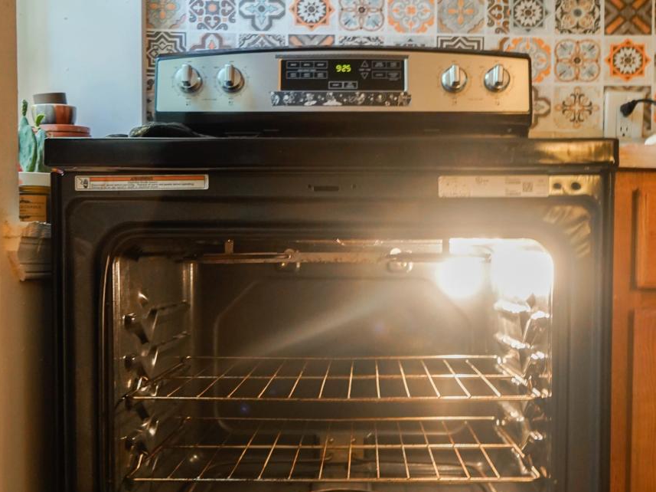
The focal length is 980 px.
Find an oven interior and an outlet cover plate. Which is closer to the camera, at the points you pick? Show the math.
Oven interior: at (330, 391), depth ≈ 164.6 cm
Outlet cover plate: at (619, 119), depth ≈ 186.6 cm
Depths: 164.6 < 186.6
Answer: oven interior
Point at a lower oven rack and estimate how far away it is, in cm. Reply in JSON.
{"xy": [337, 453], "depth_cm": 161.2}
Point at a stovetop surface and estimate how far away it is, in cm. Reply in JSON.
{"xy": [328, 151], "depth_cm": 124.9}
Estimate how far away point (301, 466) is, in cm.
156.7
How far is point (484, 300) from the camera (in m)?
1.62
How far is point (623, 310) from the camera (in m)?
1.37
